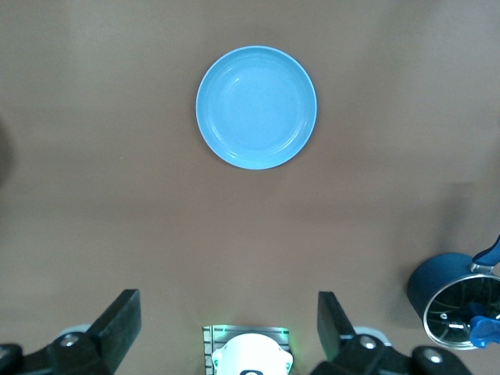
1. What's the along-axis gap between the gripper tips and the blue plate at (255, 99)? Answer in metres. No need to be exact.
Around 0.37 metres.
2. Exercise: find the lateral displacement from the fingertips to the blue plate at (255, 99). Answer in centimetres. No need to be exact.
Right by 2 centimetres.
